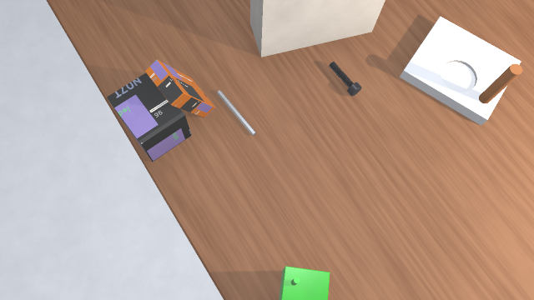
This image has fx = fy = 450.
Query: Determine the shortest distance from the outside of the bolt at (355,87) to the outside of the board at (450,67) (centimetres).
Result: 5
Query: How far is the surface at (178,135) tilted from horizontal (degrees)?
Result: 90
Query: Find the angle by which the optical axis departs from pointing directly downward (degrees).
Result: 20
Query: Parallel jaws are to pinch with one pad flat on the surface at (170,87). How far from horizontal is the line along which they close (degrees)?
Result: 67
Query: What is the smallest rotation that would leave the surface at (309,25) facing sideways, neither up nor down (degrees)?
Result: 0
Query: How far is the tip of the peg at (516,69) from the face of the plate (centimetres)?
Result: 6
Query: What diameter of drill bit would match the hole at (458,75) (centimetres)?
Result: 4
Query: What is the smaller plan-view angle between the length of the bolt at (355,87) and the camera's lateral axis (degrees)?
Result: 53
